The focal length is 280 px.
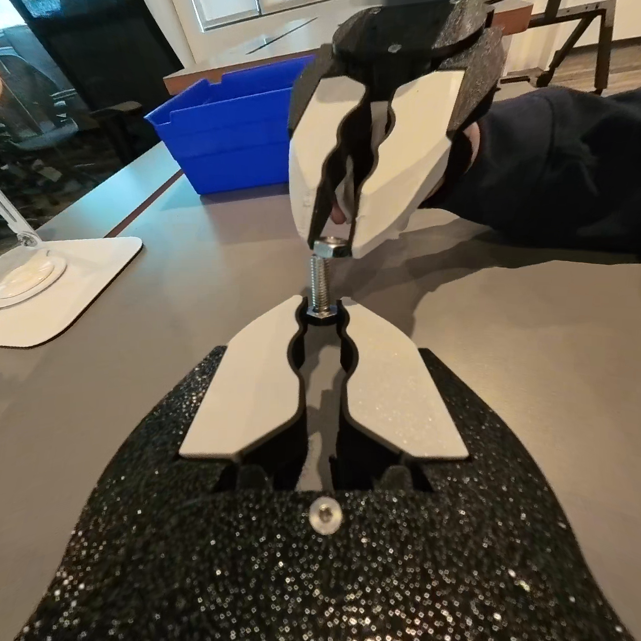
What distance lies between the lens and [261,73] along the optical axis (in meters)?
0.448

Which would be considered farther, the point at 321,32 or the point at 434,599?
the point at 321,32

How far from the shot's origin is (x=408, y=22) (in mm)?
135

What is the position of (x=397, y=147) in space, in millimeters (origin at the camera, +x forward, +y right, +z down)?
(109, 30, -68)

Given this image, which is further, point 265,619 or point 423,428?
point 423,428

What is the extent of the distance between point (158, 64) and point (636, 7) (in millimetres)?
4033

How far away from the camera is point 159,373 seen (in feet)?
0.701

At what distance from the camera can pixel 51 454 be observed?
7.27 inches

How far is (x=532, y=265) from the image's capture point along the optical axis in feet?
0.722

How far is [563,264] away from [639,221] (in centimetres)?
5.2

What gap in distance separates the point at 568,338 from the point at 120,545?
23.1 centimetres

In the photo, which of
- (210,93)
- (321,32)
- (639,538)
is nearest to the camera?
(639,538)

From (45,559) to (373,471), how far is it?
19.2 centimetres

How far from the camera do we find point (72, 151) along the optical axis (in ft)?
8.378

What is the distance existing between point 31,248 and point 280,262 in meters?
0.349

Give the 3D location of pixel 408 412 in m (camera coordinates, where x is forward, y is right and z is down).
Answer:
(0.073, 0.023, 0.024)

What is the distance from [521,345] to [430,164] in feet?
0.444

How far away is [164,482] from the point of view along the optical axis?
0.058 metres

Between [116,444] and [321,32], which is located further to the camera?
[321,32]

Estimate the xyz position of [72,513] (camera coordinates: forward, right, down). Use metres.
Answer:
(0.159, -0.139, 0.108)

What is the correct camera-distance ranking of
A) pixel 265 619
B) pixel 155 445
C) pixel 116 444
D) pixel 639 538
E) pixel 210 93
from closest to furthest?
pixel 265 619, pixel 155 445, pixel 639 538, pixel 116 444, pixel 210 93

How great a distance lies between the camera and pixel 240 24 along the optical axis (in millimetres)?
3048

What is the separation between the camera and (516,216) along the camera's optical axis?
0.213 metres
